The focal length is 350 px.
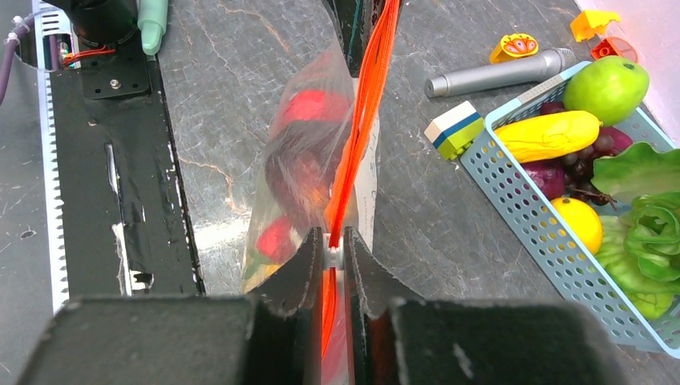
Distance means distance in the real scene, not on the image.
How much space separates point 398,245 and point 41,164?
40.0cm

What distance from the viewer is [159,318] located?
3.3 cm

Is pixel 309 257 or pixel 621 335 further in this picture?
pixel 621 335

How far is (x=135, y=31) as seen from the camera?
0.429 metres

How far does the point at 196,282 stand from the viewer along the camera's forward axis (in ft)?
1.159

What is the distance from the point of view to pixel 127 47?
42.6 centimetres

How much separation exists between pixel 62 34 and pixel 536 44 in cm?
64.7

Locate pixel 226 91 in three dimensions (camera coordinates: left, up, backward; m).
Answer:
(0.142, 0.130, -0.438)

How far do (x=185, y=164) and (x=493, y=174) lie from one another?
0.361m

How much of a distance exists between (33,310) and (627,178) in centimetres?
63.6

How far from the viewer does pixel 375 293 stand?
0.078 m

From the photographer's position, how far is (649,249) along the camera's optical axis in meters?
0.352

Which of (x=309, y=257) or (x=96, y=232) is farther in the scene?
(x=96, y=232)

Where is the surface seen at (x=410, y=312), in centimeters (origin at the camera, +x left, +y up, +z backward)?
(-0.7, -1.1, -3.3)

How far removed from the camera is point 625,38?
0.580 meters

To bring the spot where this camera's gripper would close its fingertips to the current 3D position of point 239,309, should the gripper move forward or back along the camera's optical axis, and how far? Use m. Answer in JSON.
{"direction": "back", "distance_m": 0.116}

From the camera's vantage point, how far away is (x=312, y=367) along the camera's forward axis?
0.203ft

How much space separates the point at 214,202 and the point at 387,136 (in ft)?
0.752

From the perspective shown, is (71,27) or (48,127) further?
(71,27)

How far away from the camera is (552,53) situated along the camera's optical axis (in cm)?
49.8

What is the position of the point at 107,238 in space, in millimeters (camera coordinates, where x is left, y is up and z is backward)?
(236, -46, -351)

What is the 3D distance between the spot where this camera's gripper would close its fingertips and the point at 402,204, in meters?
0.284

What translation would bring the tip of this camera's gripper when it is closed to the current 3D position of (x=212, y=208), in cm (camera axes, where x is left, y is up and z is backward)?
(13.7, 0.1, -23.4)

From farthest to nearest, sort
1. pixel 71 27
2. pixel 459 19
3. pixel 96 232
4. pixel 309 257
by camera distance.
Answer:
pixel 459 19
pixel 71 27
pixel 96 232
pixel 309 257

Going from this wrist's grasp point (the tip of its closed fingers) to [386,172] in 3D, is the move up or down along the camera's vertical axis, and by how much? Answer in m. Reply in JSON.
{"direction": "up", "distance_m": 0.044}

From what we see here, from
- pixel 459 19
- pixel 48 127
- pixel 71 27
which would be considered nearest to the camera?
pixel 48 127

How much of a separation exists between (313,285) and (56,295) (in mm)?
364
